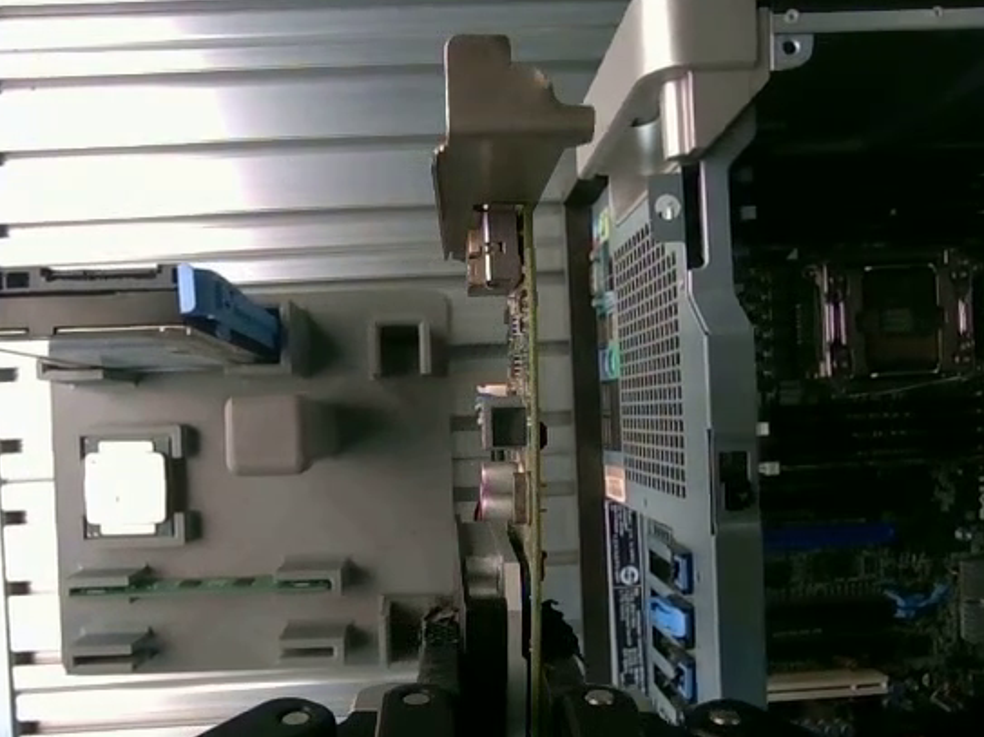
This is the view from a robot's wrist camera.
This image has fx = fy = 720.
For a two-finger grasp, how wide is the square processor socket at (896, 312)?

I'd put it at 8.6 centimeters.

What's the range from the camera to the square processor socket at (896, 312)?

That's 38.8 centimeters.

